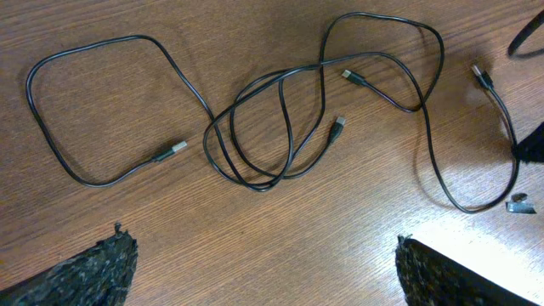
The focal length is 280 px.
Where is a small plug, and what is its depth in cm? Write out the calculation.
Location: (338, 124)
Edge pixels: (329, 143), (342, 117)
Size in pixels = √((342 - 329)² + (143 - 117)²) = 29 px
Real size ≈ 3.1 cm
Distance = focal length · real size / size in pixels = 280 · 3.1 / 29 = 29.9 cm
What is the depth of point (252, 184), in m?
0.262
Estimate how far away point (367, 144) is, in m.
0.287
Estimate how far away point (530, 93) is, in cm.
32.9
